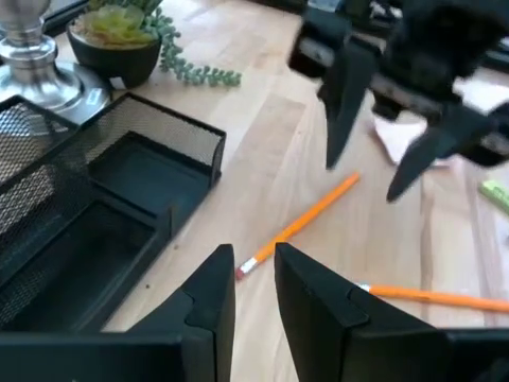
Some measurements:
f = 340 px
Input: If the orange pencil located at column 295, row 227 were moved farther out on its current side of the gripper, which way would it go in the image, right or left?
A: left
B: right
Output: B
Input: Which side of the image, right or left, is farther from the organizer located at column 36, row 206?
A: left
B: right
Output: B
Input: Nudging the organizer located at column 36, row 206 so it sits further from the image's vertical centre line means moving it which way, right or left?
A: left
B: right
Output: A
